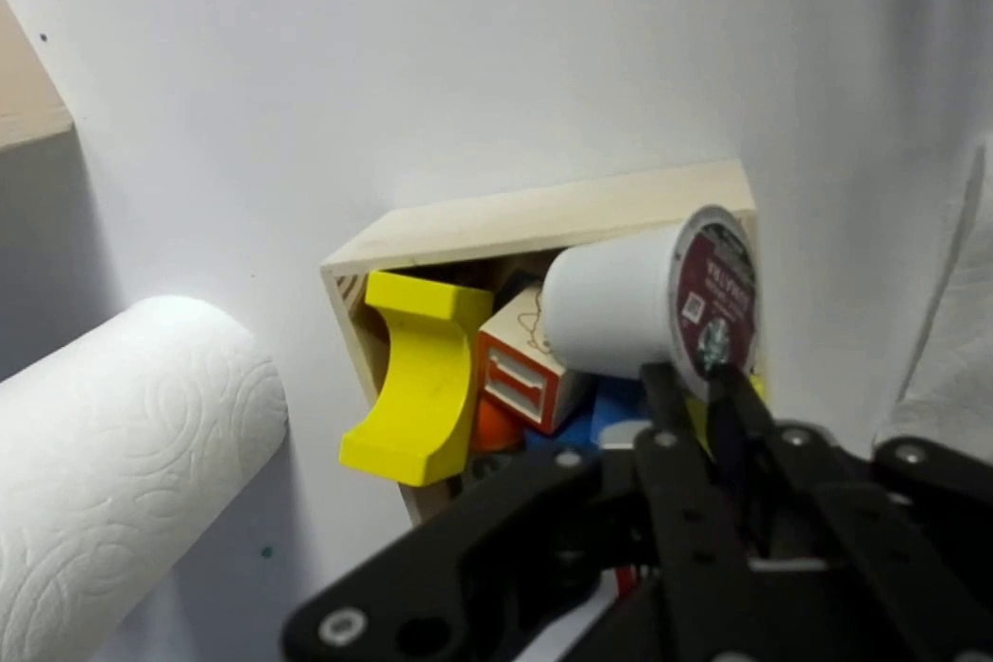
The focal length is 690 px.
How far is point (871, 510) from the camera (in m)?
0.098
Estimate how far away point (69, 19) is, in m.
0.250
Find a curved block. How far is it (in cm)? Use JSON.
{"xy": [426, 379], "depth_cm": 20.3}
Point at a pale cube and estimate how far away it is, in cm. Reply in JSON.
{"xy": [518, 371], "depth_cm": 19.3}
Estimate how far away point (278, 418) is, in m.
0.306
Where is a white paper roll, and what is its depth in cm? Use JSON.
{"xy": [105, 455], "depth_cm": 22.4}
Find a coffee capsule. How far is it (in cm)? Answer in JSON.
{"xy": [607, 307], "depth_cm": 16.8}
